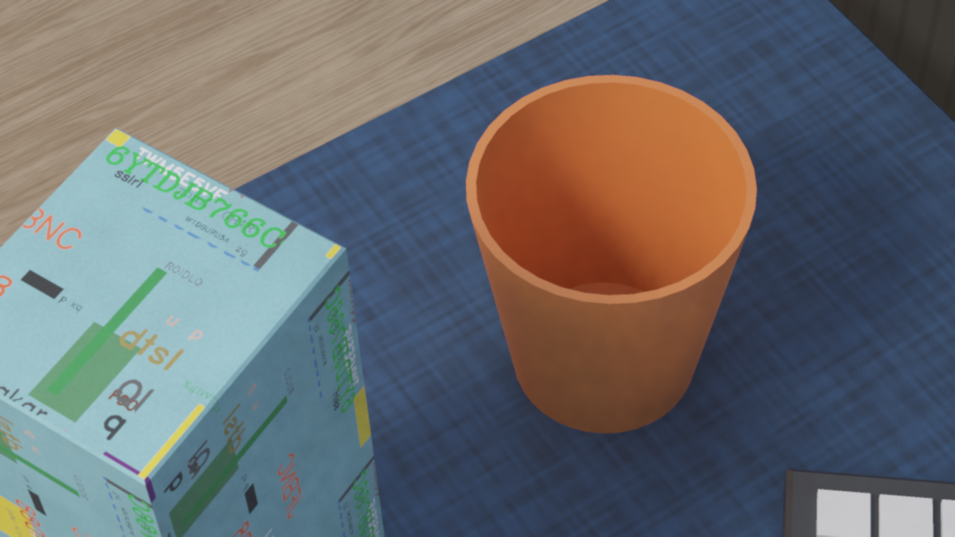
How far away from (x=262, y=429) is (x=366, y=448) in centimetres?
6.8

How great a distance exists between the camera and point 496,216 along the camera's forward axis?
649mm

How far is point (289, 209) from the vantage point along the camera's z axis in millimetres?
735

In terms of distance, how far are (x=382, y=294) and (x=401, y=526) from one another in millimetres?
91

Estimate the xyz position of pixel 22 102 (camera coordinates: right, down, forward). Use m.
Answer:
(-0.344, -0.126, 1.569)

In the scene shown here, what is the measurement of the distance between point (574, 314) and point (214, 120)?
3.227ft

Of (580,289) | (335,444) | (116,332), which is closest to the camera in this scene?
(116,332)

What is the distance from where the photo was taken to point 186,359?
0.459 meters

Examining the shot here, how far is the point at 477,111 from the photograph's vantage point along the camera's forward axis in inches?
29.88

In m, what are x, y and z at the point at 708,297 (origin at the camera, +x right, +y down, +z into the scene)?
(0.069, 0.009, 0.616)

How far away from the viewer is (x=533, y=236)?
0.678 m

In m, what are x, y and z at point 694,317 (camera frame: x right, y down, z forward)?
(0.065, 0.015, 0.621)

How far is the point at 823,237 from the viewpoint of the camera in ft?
2.366

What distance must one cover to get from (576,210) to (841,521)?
0.436ft

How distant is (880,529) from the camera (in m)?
0.635

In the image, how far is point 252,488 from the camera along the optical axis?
492 millimetres

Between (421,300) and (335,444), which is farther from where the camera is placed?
(421,300)

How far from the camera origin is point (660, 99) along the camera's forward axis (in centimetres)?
64.3

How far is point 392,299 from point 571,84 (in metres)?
0.112

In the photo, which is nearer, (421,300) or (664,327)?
(664,327)

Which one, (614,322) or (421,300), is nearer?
(614,322)

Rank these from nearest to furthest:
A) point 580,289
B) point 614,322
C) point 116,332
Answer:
point 116,332
point 614,322
point 580,289

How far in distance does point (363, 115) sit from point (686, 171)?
0.913m
